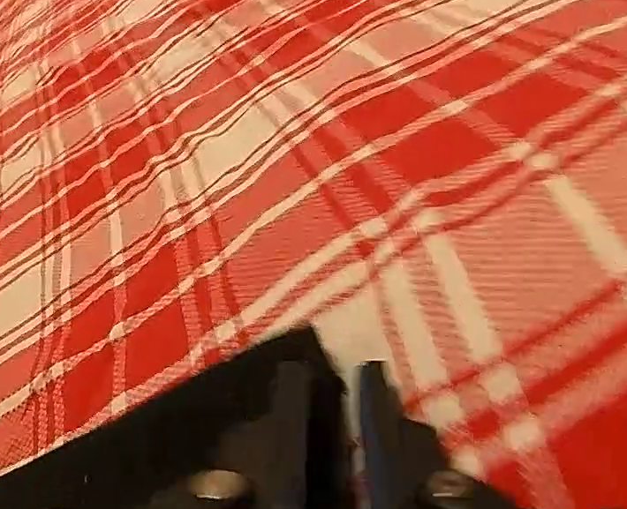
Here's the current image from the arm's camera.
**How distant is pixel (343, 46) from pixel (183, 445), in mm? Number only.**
227

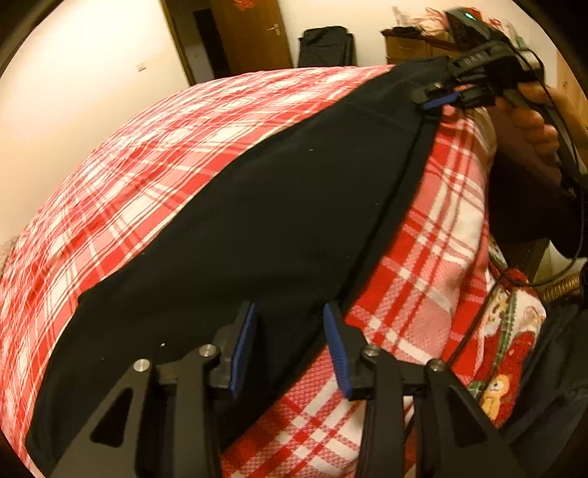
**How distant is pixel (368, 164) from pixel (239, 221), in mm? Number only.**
113

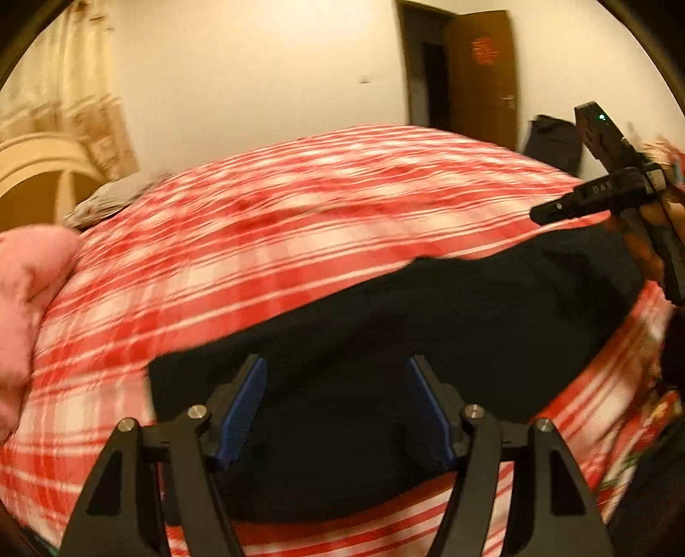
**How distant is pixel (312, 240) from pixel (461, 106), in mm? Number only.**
3199

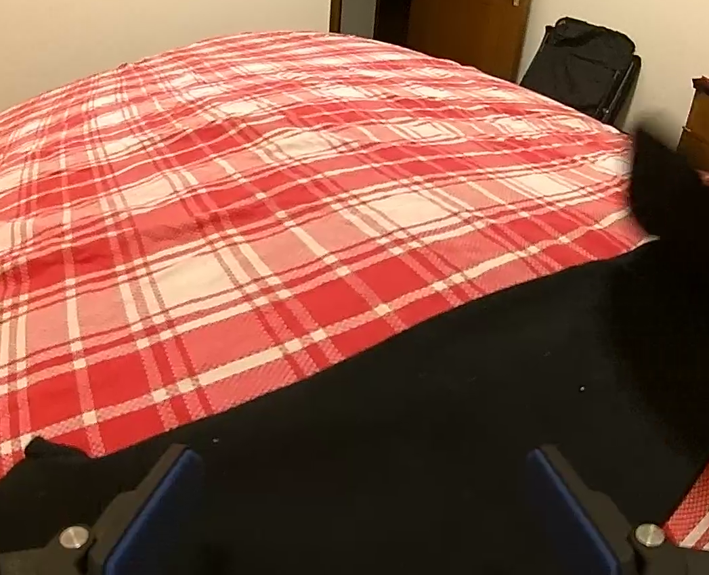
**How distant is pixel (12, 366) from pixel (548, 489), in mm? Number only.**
268

